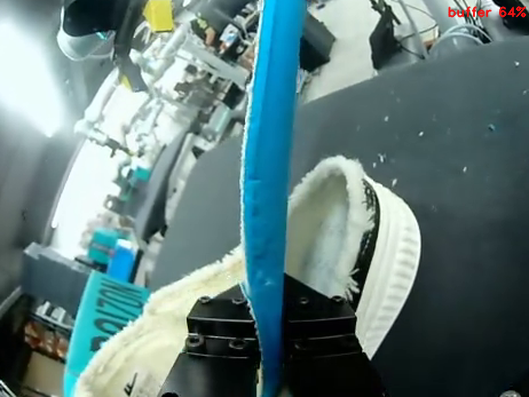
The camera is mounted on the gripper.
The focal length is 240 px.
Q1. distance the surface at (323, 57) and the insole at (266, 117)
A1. 88.9 inches.

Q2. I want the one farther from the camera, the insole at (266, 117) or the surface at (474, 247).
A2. The surface at (474, 247).

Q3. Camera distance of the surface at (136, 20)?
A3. 8.2 inches.

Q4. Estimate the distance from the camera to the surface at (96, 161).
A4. 184.4 inches.

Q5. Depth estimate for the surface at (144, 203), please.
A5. 60.0 inches.

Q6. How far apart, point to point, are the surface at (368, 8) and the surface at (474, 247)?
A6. 106.4 inches.

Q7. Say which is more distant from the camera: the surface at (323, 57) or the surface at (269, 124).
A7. The surface at (323, 57).

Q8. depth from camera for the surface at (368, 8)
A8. 67.4 inches.

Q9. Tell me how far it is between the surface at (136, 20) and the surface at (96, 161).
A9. 232.9 inches.

